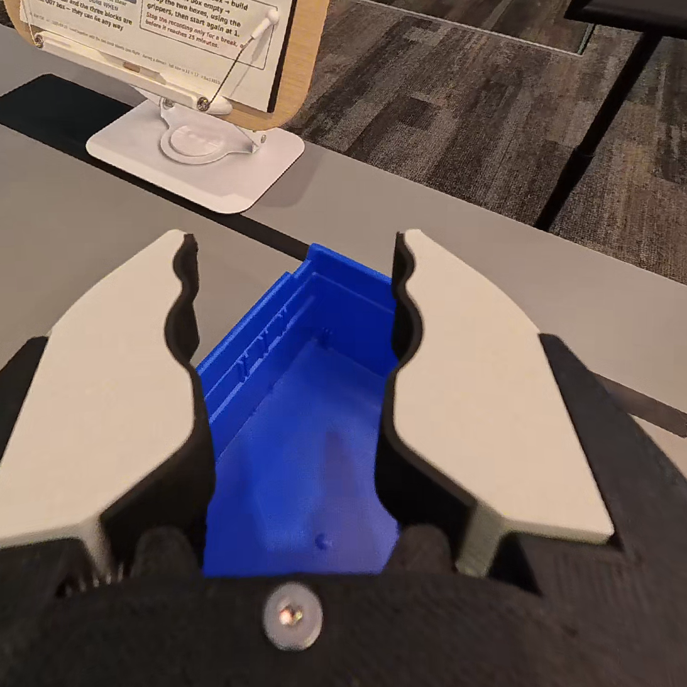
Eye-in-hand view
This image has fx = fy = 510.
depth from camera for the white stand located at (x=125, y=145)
54.8cm
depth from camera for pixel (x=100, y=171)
52.6cm
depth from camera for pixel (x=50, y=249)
45.9cm
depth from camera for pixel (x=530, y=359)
9.1cm
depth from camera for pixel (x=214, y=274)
46.9cm
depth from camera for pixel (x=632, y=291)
52.2cm
